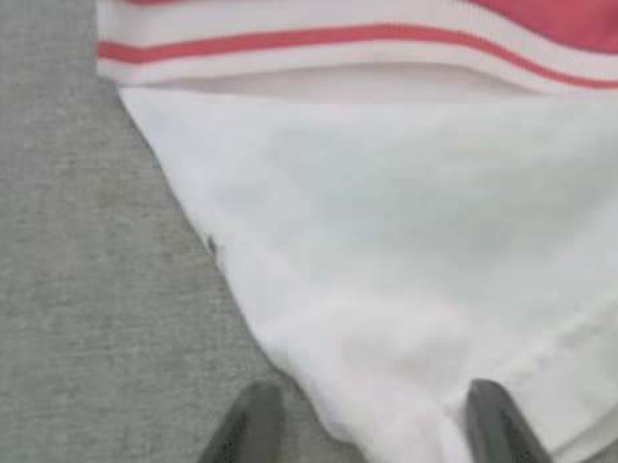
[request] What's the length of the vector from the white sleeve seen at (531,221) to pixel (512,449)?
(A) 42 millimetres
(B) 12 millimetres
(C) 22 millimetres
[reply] (A)
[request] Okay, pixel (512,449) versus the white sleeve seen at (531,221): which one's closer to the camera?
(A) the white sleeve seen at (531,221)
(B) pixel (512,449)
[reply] (B)
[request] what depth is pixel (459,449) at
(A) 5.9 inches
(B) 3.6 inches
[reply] (B)
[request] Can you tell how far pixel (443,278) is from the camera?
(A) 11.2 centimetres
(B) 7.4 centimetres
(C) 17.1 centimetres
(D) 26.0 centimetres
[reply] (A)
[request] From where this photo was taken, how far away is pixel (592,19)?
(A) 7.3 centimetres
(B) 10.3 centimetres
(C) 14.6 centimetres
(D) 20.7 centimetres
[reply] (C)
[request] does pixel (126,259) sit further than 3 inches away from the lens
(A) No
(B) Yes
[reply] (B)
